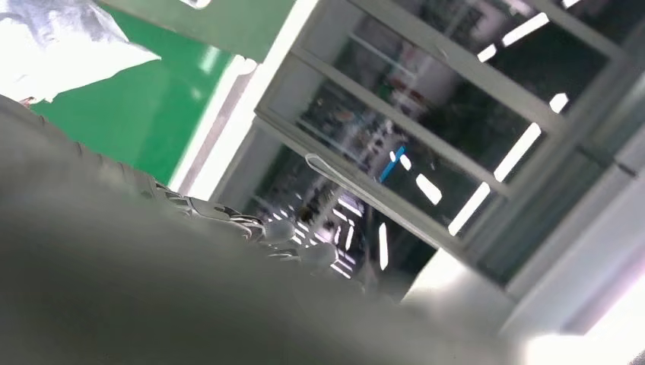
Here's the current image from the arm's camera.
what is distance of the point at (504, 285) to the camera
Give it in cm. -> Looks like 256.9 centimeters.
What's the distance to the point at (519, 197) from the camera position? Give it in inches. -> Roughly 99.5 inches from the viewpoint.
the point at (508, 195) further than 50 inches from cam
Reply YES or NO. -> YES.
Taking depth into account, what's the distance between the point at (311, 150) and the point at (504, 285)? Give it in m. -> The distance is about 1.873 meters.
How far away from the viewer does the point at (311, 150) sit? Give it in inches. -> Roughly 106.0 inches from the viewpoint.
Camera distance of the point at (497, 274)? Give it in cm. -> Maybe 261.1 centimeters.
